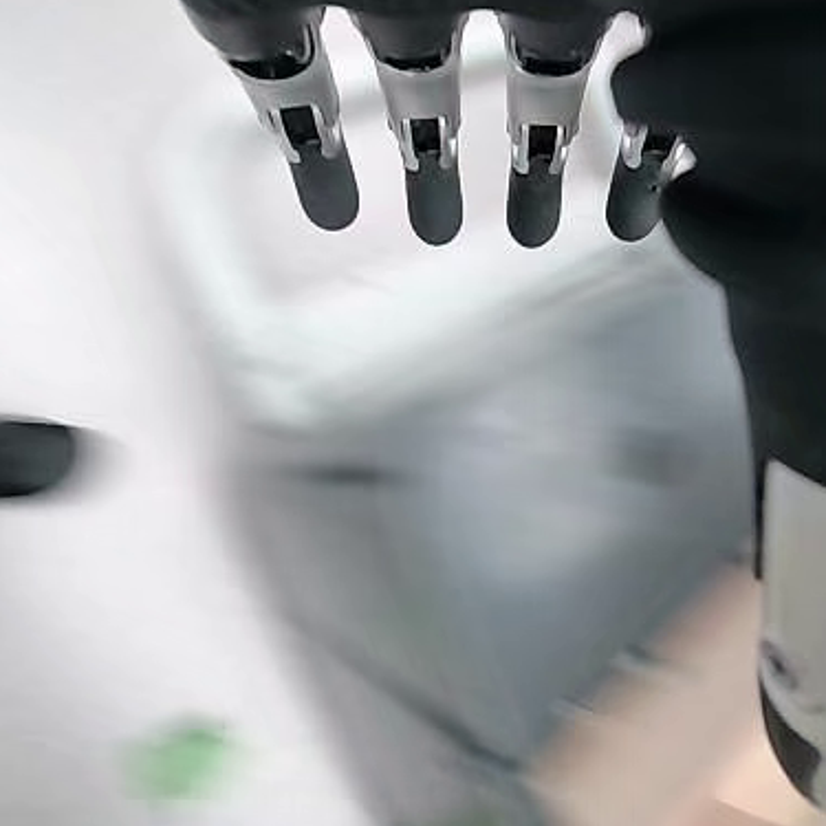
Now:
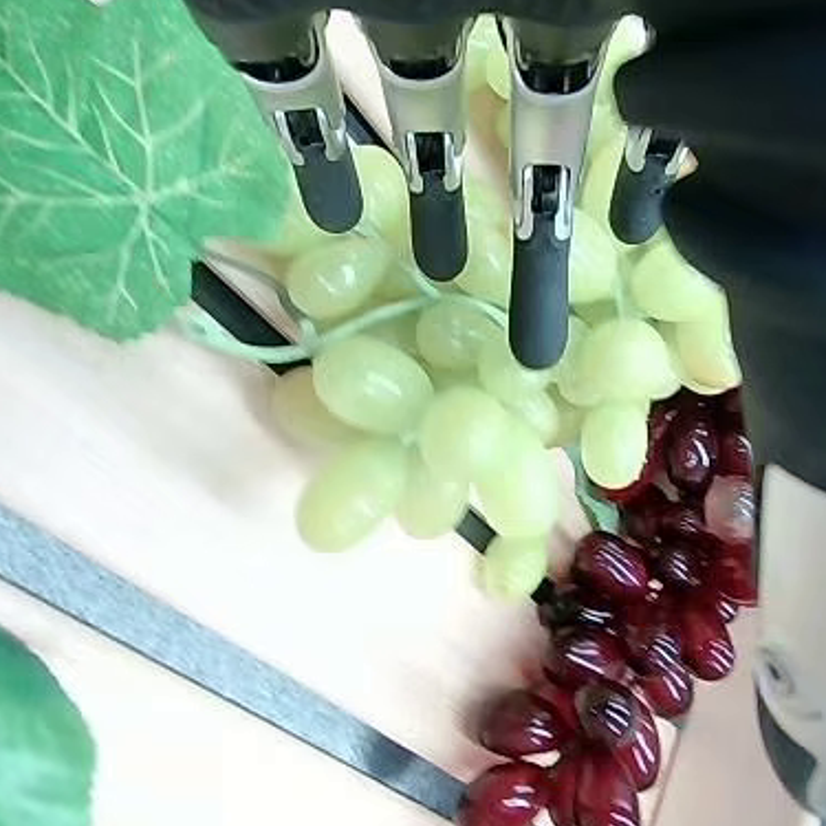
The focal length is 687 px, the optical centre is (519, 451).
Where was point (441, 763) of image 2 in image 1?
out of view
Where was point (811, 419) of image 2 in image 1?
on the gripper
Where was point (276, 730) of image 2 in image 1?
out of view
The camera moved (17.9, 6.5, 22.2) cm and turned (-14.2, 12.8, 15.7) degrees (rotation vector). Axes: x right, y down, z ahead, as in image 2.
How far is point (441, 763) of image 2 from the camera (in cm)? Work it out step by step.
Same point in image 1: out of view, so can't triangulate
Estimated depth ≈ 23.4 cm
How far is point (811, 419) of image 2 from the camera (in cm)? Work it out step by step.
Same point in image 1: it moves with the camera, so can't triangulate
Estimated depth ≈ 6.0 cm
